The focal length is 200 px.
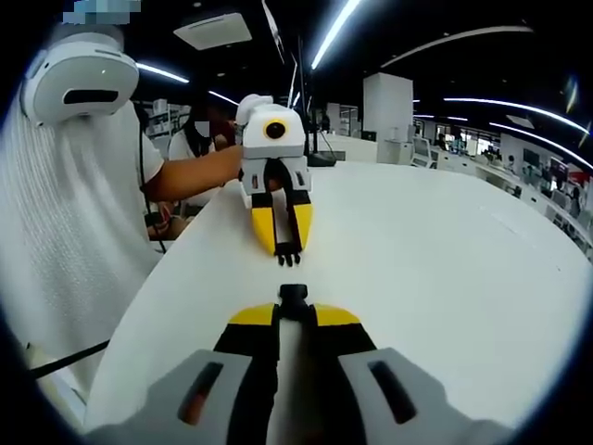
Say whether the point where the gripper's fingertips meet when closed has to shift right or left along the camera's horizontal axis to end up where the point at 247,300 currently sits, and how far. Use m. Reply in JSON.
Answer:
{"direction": "left", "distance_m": 0.048}

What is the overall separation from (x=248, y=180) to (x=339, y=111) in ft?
20.204

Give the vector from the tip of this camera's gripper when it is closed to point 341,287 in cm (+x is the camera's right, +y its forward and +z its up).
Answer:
(2.5, 2.1, 0.1)

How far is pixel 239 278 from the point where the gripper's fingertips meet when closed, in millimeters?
68

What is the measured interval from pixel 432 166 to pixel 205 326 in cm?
333.7

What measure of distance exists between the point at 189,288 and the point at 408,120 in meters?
5.182

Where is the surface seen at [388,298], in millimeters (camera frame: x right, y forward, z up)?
(73, 133, -62)

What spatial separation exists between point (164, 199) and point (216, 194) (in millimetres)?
129

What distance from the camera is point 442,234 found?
212 mm

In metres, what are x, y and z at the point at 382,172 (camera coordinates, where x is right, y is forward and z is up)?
(0.255, 0.525, 0.141)

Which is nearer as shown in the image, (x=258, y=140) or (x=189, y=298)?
(x=189, y=298)

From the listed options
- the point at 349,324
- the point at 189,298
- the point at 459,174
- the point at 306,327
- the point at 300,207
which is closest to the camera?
the point at 349,324

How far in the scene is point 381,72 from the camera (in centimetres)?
332.3

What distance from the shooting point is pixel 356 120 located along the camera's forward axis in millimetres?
5210

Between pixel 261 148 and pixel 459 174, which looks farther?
pixel 459 174

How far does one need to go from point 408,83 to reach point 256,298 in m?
5.496

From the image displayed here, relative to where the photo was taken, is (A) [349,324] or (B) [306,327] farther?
(B) [306,327]

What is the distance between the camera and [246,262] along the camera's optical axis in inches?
7.02

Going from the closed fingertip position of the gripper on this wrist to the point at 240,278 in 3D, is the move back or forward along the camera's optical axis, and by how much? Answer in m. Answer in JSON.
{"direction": "forward", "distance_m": 0.031}

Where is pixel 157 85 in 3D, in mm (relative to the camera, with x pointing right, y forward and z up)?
(-3591, 3096, 3476)

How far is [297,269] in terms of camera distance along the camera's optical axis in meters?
0.170

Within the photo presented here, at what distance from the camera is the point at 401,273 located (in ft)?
0.511

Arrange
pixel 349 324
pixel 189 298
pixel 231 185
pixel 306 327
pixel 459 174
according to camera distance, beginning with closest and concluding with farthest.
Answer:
pixel 349 324 → pixel 306 327 → pixel 189 298 → pixel 231 185 → pixel 459 174

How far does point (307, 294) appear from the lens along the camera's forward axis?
0.454 ft

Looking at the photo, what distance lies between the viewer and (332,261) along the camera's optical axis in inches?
7.04

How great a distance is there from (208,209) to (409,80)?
5476 mm

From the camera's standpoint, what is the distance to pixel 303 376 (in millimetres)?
81
